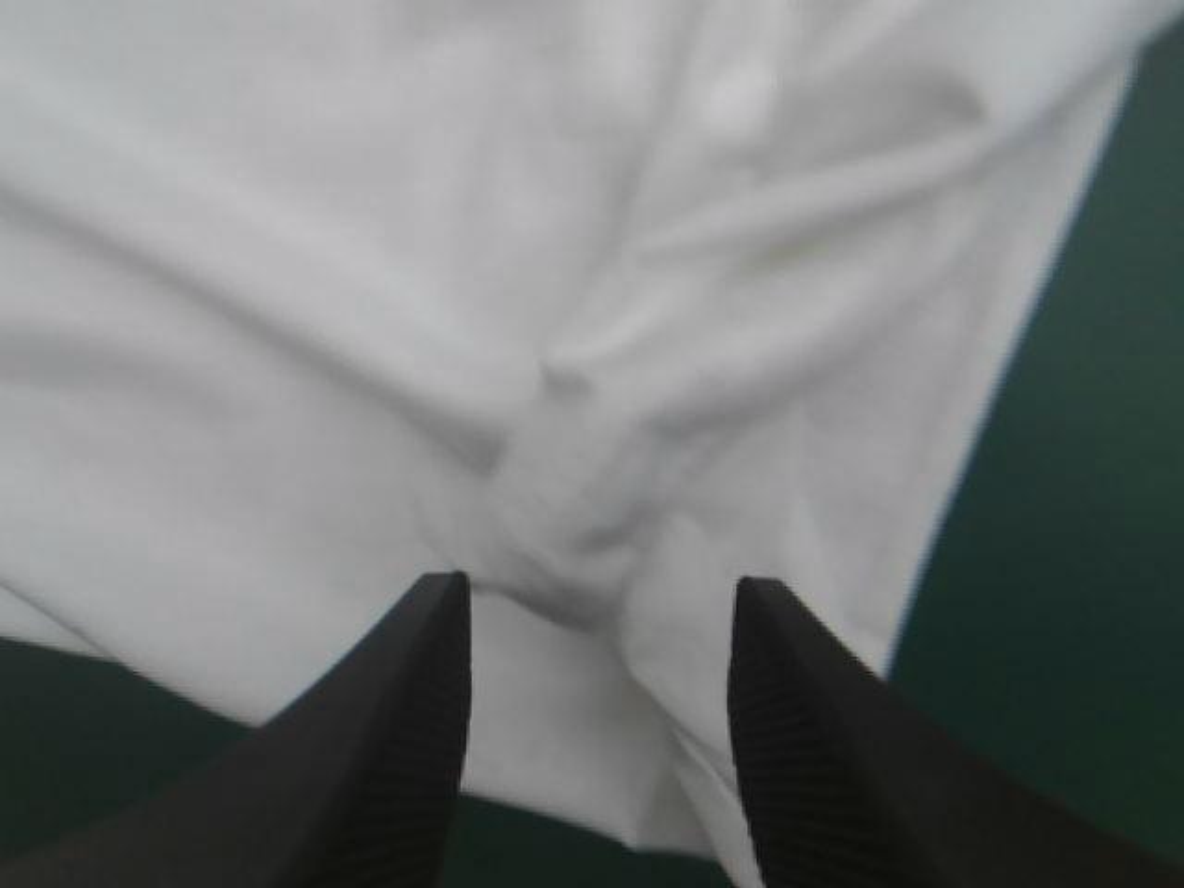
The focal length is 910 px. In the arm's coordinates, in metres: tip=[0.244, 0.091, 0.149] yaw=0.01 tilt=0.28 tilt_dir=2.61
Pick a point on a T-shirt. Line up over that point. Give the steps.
T-shirt: at (602, 306)
Where the gripper would land: (674, 494)
Error right in the image ≈ -0.016 m
Error up in the image ≈ 0.037 m
Image right, in the arm's axes = (cos(yaw), sin(yaw)) = (cos(0.01), sin(0.01)) = (1.000, 0.010)
Image up, in the arm's axes = (-sin(yaw), cos(yaw)) = (-0.010, 1.000)
Move = error right × image right + error up × image up = -0.016 × (1.000, 0.010) + 0.037 × (-0.010, 1.000) = (-0.016, 0.037) m
Target = tip + move = (0.244, 0.091) + (-0.016, 0.037) = (0.228, 0.128) m
Distance to move = √((-0.016)² + 0.037²) = 0.040 m
Lined up before moving (within 0.02 m)? 0.040 ≥ 0.02, so no
